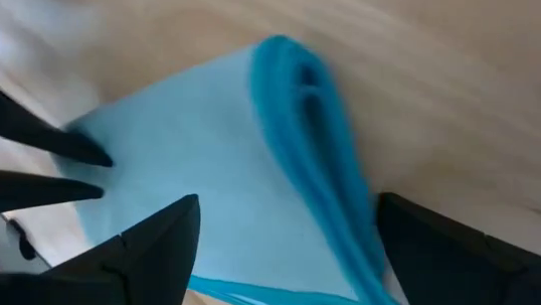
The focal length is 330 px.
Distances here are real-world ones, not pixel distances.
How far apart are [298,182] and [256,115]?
27mm

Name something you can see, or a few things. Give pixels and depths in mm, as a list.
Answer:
- hems (321,140): 102 mm

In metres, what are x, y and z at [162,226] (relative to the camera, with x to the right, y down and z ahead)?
(-0.026, 0.018, 0.077)

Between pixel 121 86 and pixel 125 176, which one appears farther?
pixel 125 176

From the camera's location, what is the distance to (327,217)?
0.369 feet

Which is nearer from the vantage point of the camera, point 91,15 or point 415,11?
point 415,11

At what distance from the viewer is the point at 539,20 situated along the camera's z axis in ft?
0.221

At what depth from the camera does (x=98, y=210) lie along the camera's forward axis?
0.206 m

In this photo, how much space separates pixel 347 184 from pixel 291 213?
2.7cm

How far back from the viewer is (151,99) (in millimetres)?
135

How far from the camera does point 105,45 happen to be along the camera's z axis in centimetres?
13.5

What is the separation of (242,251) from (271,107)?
73 mm

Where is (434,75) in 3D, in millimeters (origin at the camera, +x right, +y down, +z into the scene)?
(40, -19, 80)

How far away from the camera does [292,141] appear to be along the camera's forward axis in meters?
0.105

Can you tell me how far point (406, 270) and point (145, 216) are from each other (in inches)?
5.39

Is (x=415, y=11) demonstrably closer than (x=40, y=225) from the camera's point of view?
Yes

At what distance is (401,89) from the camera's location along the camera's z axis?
0.280 feet

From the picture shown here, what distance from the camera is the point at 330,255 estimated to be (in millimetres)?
120
